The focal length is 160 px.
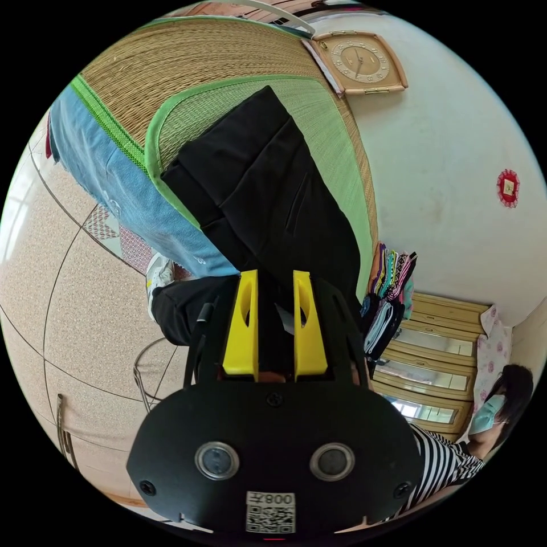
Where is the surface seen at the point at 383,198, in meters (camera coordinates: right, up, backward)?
(0.720, 0.531, -0.852)

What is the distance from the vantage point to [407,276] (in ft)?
3.09

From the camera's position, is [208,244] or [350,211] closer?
[208,244]

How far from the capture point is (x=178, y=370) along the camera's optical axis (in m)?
0.65

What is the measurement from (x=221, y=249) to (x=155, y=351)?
0.73 meters

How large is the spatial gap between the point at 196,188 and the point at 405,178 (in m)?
1.10

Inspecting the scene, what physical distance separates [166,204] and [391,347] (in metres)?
1.97

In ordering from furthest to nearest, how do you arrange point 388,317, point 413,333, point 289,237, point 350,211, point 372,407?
1. point 413,333
2. point 388,317
3. point 350,211
4. point 289,237
5. point 372,407

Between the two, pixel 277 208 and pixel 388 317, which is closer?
pixel 277 208

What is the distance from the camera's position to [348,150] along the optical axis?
0.47m

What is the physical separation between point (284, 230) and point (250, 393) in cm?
18.7

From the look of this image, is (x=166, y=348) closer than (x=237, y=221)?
No

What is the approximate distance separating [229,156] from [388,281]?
3.886ft

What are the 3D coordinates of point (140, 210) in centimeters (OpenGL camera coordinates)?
(-15.3, 7.6, -13.3)

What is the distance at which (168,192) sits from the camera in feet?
0.38

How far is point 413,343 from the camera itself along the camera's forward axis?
1221mm

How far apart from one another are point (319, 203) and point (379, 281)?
962 mm

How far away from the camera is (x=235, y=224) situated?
14.5 cm

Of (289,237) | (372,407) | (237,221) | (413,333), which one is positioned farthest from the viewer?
(413,333)

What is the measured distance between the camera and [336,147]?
0.39 metres

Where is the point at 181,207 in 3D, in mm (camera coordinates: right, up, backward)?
(-90, 67, -130)

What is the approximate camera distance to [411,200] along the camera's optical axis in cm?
73.4

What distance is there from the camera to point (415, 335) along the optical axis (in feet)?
4.10
